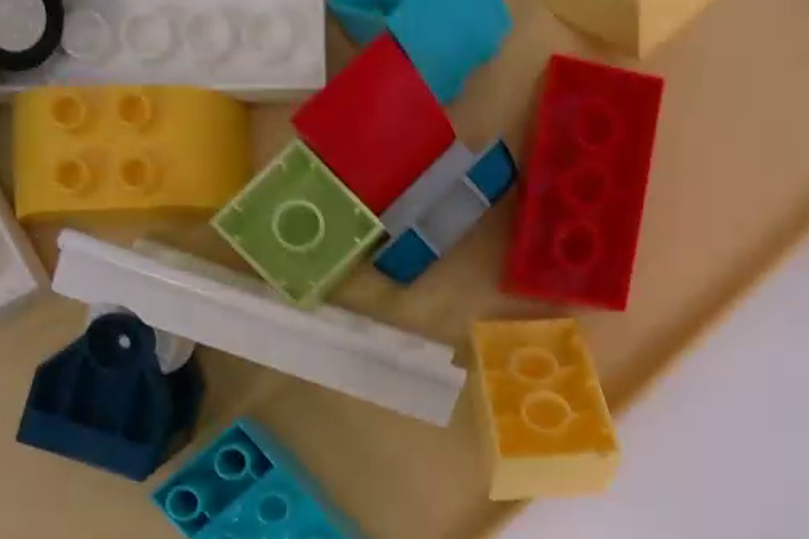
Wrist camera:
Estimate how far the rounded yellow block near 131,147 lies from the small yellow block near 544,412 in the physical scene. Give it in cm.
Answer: 12.7 cm.
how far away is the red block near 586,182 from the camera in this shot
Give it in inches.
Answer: 6.7 in.
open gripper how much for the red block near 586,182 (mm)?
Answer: 34 mm.
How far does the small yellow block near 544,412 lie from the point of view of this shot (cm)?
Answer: 16.4 cm.
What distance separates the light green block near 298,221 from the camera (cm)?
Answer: 16.4 cm.
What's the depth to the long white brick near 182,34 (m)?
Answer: 0.167 m.
